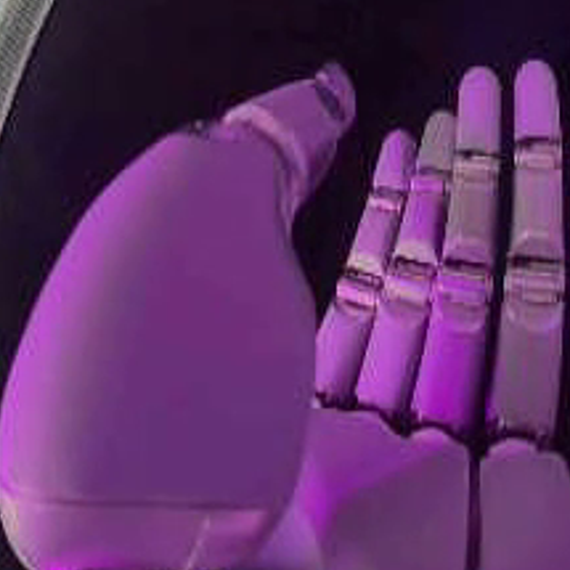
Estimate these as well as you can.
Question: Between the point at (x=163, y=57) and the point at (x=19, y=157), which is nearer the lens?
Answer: the point at (x=163, y=57)

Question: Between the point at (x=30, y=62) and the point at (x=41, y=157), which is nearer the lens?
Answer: the point at (x=41, y=157)

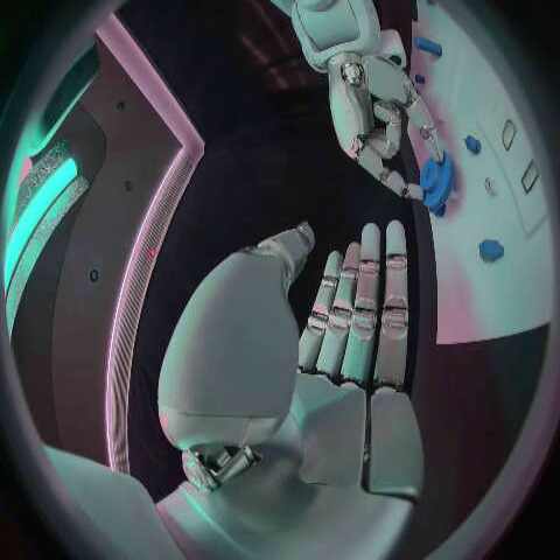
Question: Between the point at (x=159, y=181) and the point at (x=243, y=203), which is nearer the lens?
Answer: the point at (x=243, y=203)

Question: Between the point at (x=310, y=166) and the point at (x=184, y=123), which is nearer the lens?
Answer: the point at (x=310, y=166)

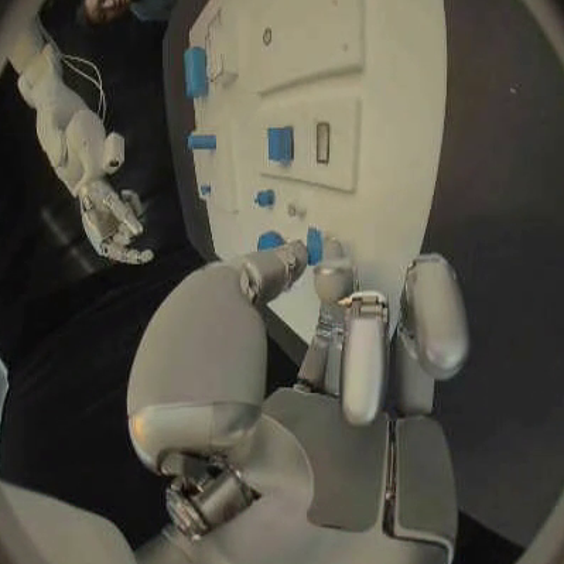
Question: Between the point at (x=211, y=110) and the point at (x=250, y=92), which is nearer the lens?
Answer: the point at (x=250, y=92)

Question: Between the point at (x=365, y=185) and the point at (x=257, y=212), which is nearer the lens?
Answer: the point at (x=365, y=185)

